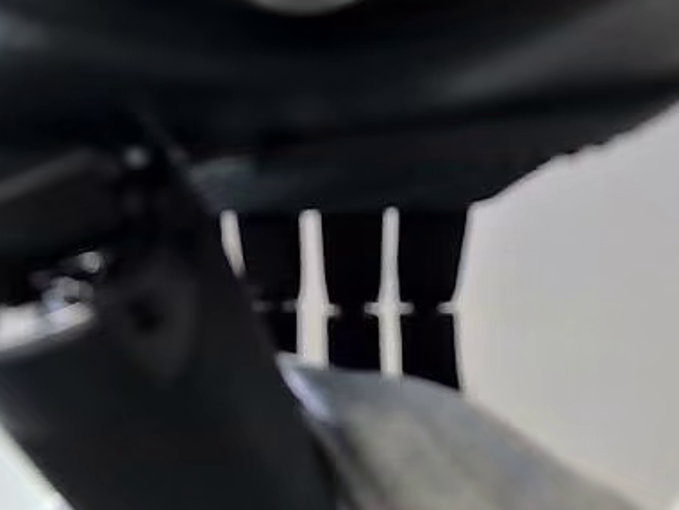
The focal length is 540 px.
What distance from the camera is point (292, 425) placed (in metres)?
0.067

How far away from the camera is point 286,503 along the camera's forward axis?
0.216 ft

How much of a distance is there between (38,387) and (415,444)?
60 mm

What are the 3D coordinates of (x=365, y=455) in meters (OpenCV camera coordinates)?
(0.004, 0.034, 0.087)

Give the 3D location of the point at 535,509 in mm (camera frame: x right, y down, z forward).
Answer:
(33, 43, 87)

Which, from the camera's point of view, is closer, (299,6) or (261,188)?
(299,6)

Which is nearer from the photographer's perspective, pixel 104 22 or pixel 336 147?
pixel 104 22

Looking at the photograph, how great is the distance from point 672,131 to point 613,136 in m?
0.552

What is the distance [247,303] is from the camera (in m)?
0.063

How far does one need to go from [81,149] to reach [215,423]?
3.2 centimetres

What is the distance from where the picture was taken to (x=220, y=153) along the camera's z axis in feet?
0.217

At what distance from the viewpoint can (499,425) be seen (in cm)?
9.7

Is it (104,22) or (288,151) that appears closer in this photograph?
(104,22)

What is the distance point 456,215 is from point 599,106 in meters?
0.040

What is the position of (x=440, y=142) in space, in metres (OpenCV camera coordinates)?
(0.013, -0.014, 0.072)

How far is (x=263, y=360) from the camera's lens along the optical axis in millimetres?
64

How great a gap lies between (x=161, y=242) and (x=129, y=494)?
2.9 centimetres

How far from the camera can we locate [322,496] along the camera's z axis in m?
0.074

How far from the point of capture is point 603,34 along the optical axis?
59mm

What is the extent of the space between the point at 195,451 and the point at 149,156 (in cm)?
3.3

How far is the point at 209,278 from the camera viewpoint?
0.196 feet
